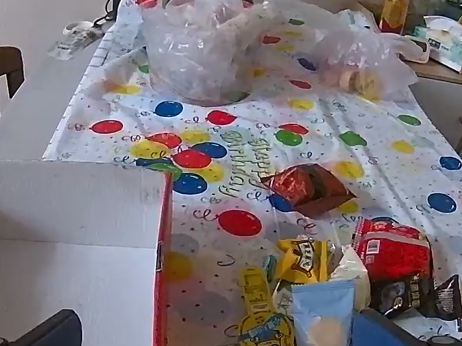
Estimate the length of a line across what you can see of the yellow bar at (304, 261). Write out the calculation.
Real span ≈ 5.0 cm
Endpoints: (279, 260), (327, 263)
Span in the image = √((327 - 279)² + (263 - 260)²) = 48 px
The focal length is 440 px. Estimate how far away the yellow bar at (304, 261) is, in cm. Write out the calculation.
Depth = focal length × real span / span in the image = 440 × 5.0 / 48 = 45.8 cm
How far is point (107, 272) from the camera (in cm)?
43.8
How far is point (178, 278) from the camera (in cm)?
44.4
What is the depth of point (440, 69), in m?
0.96
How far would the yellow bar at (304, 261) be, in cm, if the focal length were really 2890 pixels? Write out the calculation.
Depth = focal length × real span / span in the image = 2890 × 5.0 / 48 = 301.0 cm
